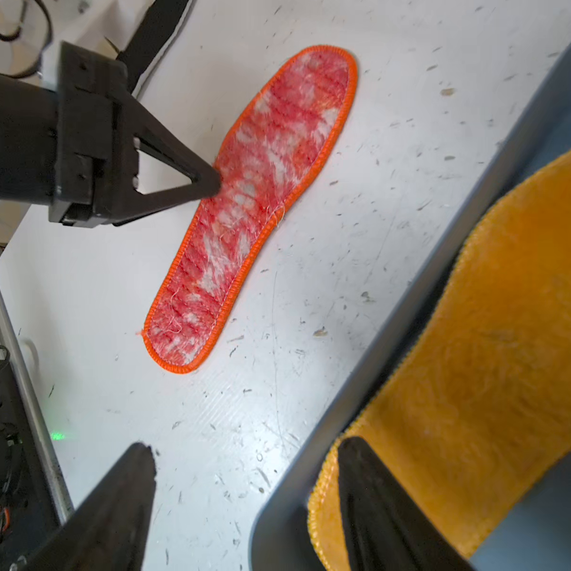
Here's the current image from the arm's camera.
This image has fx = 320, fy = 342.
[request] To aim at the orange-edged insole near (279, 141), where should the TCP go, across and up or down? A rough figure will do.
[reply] 26 millimeters to the right, then 68 millimeters up
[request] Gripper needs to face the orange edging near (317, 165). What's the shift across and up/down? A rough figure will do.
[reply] 49 millimeters to the right, then 56 millimeters up
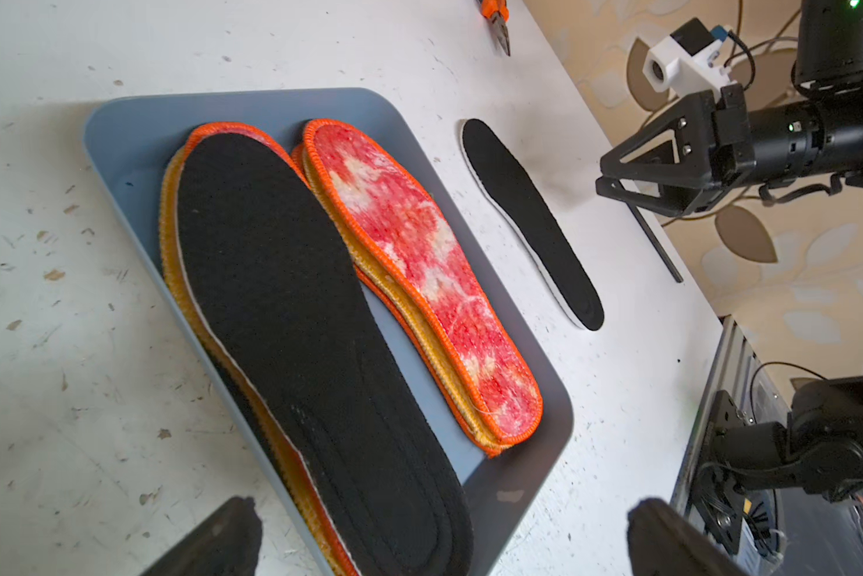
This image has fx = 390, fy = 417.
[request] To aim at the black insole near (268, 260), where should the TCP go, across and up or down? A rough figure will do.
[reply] 87 millimeters to the left, then 17 millimeters up
